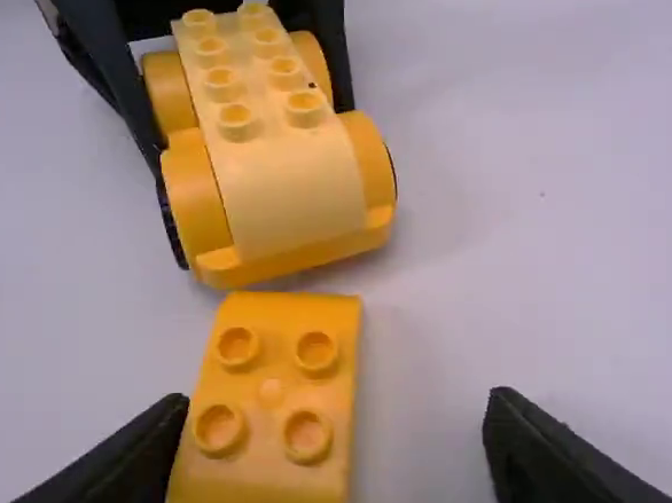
The surface at <8, 103> vs the block at <270, 402>: is the first one nearer the camera?
no
What is the distance between the camera and the surface at <57, 64>? A rough figure will do.
22 cm
Please tell me the depth of the surface at <223, 258> as seen from the camera. A rough figure will do.
11 cm
